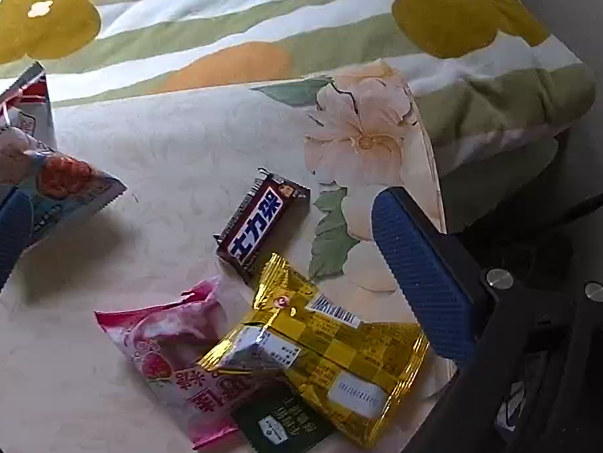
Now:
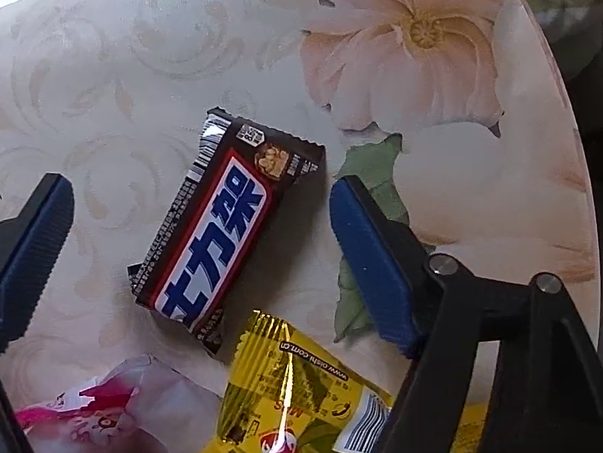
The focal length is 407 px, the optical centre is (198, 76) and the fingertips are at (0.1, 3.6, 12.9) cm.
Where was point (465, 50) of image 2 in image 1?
[386, 152]
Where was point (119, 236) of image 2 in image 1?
[207, 223]
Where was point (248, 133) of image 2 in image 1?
[276, 178]
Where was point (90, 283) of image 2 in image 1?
[187, 247]
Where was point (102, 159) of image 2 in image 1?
[201, 187]
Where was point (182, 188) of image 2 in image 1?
[245, 198]
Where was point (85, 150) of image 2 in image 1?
[192, 182]
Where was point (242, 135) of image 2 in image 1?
[274, 178]
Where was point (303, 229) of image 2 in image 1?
[297, 224]
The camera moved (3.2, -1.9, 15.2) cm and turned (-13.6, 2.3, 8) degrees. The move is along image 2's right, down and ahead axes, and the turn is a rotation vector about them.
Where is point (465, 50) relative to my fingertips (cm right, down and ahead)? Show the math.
Same point in image 1: (386, 152)
Lens distortion: too large to triangulate
Depth by eye ~ 11.8 cm
Right of the camera ~ 9.2 cm
Down from the camera ~ -0.9 cm
From the fingertips = (right, down, depth) - fingertips = (9.2, -0.9, 11.8) - (0.1, 3.6, 12.9) = (9.1, -4.5, -1.1) cm
Between the fingers? no
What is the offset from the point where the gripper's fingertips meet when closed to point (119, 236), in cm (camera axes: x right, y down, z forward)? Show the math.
Same point in image 1: (207, 223)
Lens distortion: large, but it mostly cancels out here
Corrected for the turn = (207, 223) rotated by (13.6, -2.3, -8) degrees = (203, 119)
Parallax in y = 119 - 236 = -117 px
Pixels from centre = 119 - 76 = 43 px
Depth = (focal length * move down - pixels from centre * move ahead) / parallax = (407 * (-1.9) - 43 * 15.2) / (-117) = (-773.3 - 653.6) / (-117) = -1426.9 / (-117) = 12.2 cm
Right of the camera ~ -2.5 cm
Down from the camera ~ 5.1 cm
From the fingertips = (right, down, depth) - fingertips = (-2.5, 5.1, 12.2) - (0.1, 3.6, 12.9) = (-2.6, 1.5, -0.7) cm
Between the fingers? maybe
